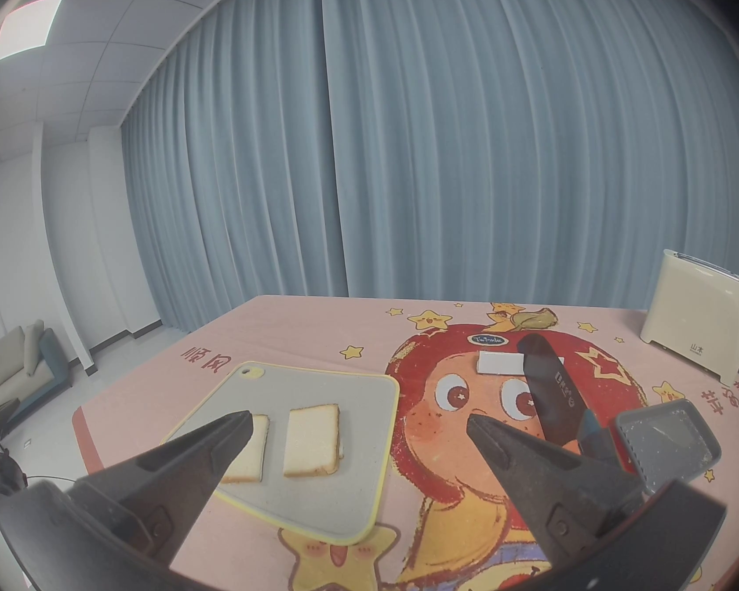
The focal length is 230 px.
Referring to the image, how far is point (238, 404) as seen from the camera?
248 millimetres

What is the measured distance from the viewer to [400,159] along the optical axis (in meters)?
0.866

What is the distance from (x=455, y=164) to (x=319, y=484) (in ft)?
3.216

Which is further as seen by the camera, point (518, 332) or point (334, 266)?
point (334, 266)

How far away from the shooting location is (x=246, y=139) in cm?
106.1

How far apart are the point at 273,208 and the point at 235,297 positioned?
784mm

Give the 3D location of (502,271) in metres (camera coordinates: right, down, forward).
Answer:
(0.535, -0.099, 0.848)

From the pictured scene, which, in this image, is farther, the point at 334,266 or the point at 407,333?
the point at 334,266

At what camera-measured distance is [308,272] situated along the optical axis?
1.188 meters

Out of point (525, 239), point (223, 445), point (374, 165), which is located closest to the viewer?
point (223, 445)

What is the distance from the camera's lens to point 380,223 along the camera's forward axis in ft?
3.174

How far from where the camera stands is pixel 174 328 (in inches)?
91.96

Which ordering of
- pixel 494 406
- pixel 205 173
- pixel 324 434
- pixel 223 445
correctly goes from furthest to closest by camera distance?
pixel 205 173 > pixel 494 406 > pixel 324 434 > pixel 223 445

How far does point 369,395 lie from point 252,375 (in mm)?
180

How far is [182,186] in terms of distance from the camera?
4.450ft

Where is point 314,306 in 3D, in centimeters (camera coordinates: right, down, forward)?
(-13.2, 2.7, 54.0)

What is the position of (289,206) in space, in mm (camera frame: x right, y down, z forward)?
(-414, -467, 1107)

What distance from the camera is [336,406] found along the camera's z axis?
228mm

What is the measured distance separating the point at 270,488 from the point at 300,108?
129.7cm

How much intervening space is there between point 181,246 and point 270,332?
1.914m

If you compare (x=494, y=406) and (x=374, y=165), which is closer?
(x=494, y=406)

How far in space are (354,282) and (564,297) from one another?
3.066 ft

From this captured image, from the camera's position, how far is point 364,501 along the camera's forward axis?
14.1cm
